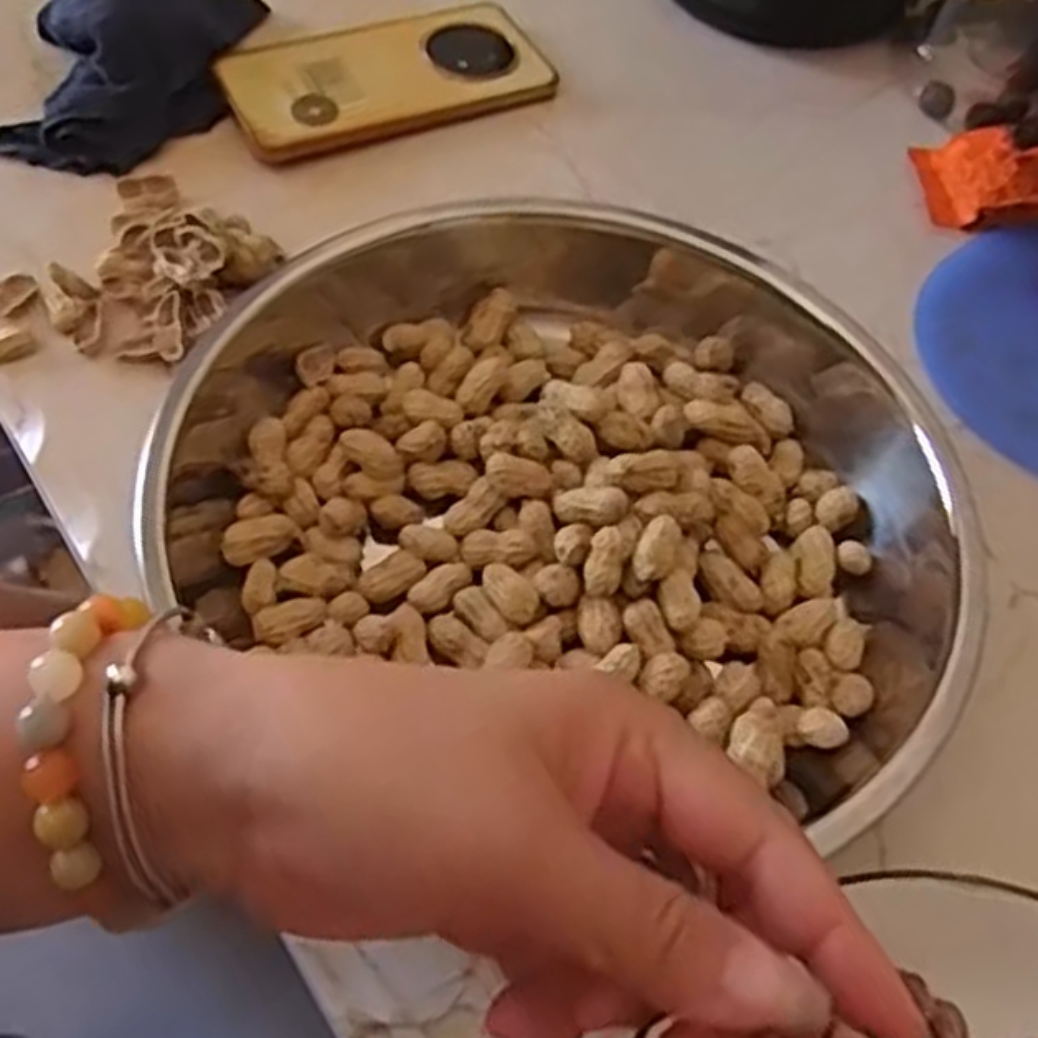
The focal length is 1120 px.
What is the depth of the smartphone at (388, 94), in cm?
57.5
